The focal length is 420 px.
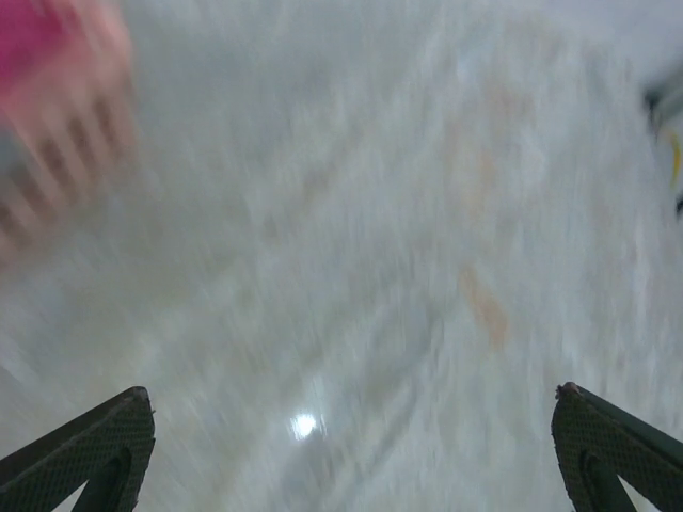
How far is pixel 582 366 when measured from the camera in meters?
0.26

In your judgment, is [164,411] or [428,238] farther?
[428,238]

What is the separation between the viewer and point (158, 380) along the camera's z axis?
0.639 feet

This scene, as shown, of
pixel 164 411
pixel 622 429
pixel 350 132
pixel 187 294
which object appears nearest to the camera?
pixel 622 429

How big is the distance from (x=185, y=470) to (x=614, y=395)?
250 mm

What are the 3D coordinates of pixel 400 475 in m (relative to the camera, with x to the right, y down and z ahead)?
(0.027, 0.108, 0.207)

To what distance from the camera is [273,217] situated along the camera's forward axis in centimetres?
24.5

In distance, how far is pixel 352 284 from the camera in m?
0.24

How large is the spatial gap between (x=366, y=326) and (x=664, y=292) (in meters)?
0.24

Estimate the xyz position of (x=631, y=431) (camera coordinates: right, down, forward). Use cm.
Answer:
(4.8, 2.9, 7.0)

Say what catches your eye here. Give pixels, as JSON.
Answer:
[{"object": "basket", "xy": [48, 116]}]

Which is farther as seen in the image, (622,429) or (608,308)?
(608,308)

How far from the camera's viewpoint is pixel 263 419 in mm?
200

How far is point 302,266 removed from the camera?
9.34 inches

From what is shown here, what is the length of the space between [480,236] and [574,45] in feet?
0.88

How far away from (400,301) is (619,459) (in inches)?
6.83

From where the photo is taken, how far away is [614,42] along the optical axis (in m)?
0.40

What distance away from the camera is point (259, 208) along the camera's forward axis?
0.24 m
